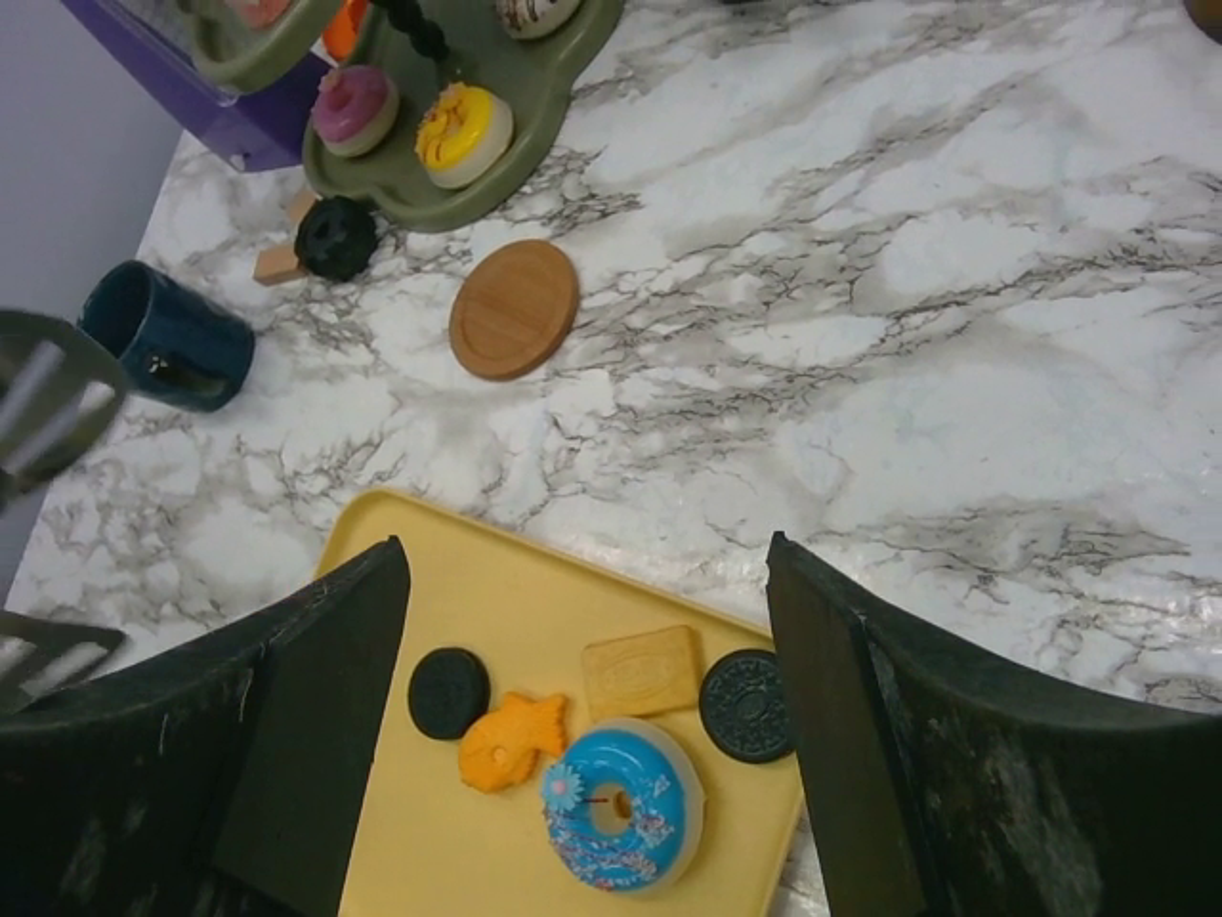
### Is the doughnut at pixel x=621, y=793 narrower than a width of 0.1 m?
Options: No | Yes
Yes

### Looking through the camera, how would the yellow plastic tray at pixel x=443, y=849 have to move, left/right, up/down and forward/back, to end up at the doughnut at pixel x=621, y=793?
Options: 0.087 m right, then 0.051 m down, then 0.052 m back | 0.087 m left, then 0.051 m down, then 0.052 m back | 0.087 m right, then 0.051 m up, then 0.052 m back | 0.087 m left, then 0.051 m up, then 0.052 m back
0.087 m right, then 0.051 m up, then 0.052 m back

